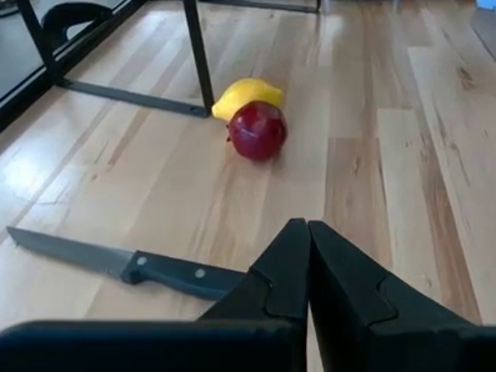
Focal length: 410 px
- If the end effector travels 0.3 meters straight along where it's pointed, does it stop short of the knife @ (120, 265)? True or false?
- false
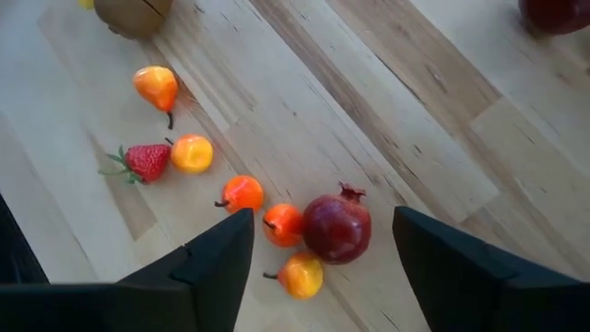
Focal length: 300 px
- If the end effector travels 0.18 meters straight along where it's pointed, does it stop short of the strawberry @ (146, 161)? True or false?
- false
